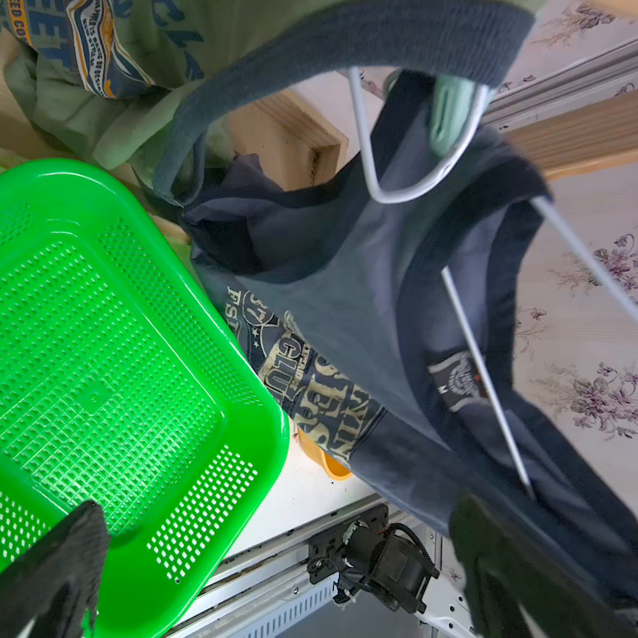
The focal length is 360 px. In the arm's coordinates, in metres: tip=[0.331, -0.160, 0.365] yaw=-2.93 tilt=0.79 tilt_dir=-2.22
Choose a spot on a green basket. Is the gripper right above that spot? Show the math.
Green basket: at (16, 370)
Where the gripper would land: (77, 370)
Offset right in the image: about -0.052 m
Offset up in the image: about 0.004 m
Image right, in the arm's axes = (cos(yaw), sin(yaw)) = (cos(-2.93), sin(-2.93)) = (-0.978, -0.210)
Image up, in the arm's axes = (-sin(yaw), cos(yaw)) = (0.210, -0.978)
Move = offset right * image right + offset up * image up = -0.052 * (-0.978, -0.210) + 0.004 * (0.210, -0.978) = (0.052, 0.007) m
Goal = tip + move = (0.331, -0.160) + (0.052, 0.007) = (0.383, -0.153) m
Distance to move = sqrt(0.052^2 + 0.007^2) = 0.052 m
Lined up (within 0.02 m)? 0.052 >= 0.02, so no
